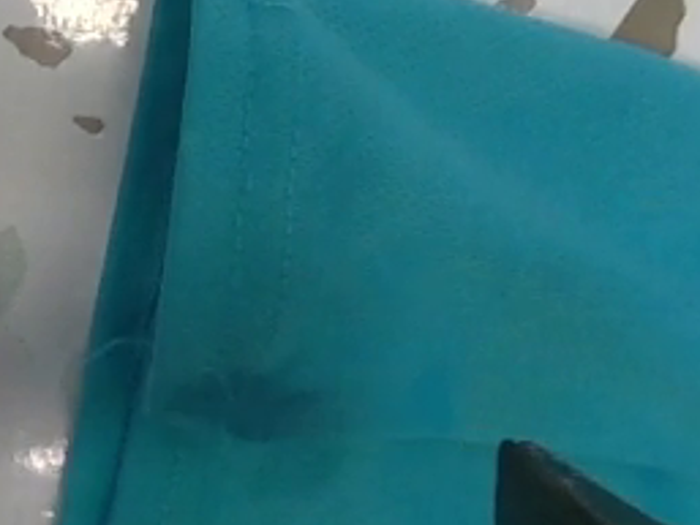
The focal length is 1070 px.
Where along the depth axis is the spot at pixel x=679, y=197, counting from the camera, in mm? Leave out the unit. 220
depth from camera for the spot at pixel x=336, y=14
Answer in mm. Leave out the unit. 181
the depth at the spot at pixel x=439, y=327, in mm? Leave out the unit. 201
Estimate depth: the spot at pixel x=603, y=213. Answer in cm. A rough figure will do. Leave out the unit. 21
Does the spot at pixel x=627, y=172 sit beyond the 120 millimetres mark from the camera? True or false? True.
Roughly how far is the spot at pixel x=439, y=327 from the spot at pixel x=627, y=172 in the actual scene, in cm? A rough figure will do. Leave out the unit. 5
